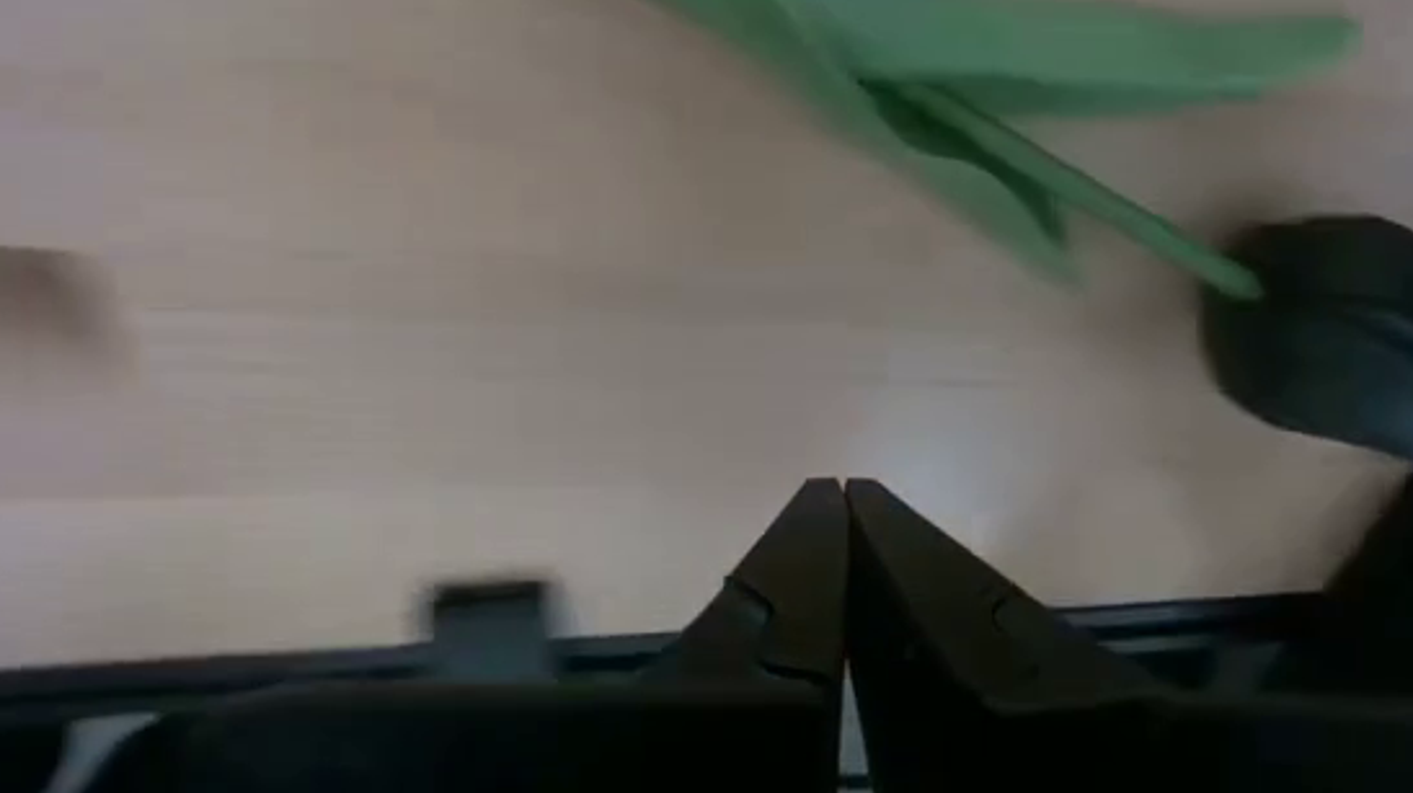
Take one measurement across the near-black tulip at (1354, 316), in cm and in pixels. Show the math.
Physical span ≈ 3.9 cm
Opposite edges: (1323, 437), (1380, 217)
Span in pixels = √((1380 - 1323)² + (437 - 217)²) = 227 px
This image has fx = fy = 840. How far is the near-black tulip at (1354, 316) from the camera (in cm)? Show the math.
Depth = focal length · physical span / span in pixels = 840 · 3.9 / 227 = 14.4 cm
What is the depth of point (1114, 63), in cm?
12.3
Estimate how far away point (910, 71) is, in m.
0.118
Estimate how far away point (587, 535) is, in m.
0.171
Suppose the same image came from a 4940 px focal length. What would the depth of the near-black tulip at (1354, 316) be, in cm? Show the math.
Depth = focal length · physical span / span in pixels = 4940 · 3.9 / 227 = 84.9 cm
